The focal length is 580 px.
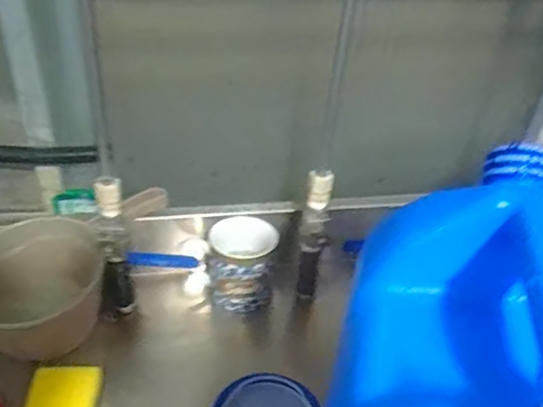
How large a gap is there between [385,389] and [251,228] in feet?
1.633

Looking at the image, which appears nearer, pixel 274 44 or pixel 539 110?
pixel 539 110

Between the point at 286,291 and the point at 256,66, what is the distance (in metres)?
0.375

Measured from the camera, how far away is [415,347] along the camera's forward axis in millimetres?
288

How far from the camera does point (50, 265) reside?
75.7 centimetres

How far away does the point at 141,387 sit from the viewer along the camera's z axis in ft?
2.342

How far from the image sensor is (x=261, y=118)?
0.976 meters

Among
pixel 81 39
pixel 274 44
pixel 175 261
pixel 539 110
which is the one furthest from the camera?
pixel 274 44

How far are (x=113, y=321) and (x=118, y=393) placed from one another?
0.322 ft

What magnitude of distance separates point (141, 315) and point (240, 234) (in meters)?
0.171

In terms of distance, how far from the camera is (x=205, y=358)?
748mm

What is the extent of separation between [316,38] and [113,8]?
31.2 centimetres

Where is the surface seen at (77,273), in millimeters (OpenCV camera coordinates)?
(-262, 95, 772)

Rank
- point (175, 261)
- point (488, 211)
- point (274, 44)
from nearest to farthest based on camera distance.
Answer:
1. point (488, 211)
2. point (175, 261)
3. point (274, 44)

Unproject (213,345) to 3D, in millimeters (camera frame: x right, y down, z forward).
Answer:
(-77, 189, 756)

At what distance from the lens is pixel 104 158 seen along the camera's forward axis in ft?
2.562

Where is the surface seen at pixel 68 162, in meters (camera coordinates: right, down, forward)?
(-0.275, -0.055, 0.786)

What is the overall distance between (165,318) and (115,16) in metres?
0.440

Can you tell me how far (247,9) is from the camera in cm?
92.5

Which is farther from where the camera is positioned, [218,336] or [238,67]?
[238,67]

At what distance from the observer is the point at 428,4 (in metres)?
0.932

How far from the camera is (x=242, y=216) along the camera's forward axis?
76.9 centimetres
